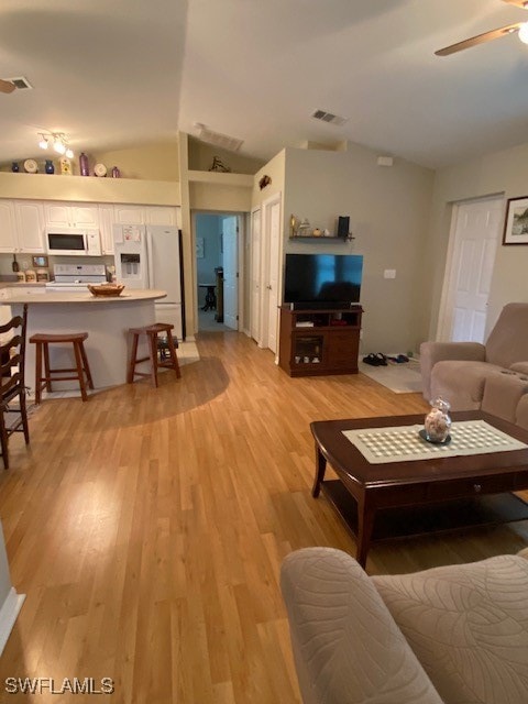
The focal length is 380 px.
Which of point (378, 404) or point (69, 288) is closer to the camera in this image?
point (378, 404)

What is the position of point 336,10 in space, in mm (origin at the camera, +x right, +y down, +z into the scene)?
(477, -2259, 2508)

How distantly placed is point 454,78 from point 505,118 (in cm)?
82

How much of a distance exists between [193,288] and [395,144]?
11.8 ft

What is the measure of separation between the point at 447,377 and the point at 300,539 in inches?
82.2

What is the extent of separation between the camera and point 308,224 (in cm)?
472

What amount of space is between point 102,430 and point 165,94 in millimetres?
3691

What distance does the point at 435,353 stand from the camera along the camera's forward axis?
11.5 feet

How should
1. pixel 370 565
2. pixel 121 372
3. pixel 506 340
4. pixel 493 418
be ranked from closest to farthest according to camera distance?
pixel 370 565 < pixel 493 418 < pixel 506 340 < pixel 121 372

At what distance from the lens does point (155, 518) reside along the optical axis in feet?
6.59

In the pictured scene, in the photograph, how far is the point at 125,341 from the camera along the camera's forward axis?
4086mm

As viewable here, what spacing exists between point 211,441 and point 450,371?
82.1 inches

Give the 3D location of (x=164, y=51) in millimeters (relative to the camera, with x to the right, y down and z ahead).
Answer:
(-869, -2625, 3309)

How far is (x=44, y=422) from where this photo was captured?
3.12 metres

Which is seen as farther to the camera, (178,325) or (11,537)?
(178,325)

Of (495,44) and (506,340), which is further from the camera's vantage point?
(506,340)

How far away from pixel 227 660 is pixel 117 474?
1.40 meters

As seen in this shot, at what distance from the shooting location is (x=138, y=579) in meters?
1.63

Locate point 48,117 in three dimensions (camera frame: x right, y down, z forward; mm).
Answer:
(-2499, -2729, 4406)

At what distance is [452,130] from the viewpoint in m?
3.97

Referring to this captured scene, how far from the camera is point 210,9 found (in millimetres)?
2693

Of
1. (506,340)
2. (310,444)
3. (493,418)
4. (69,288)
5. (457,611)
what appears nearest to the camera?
(457,611)

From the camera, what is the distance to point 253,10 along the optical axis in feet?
8.57
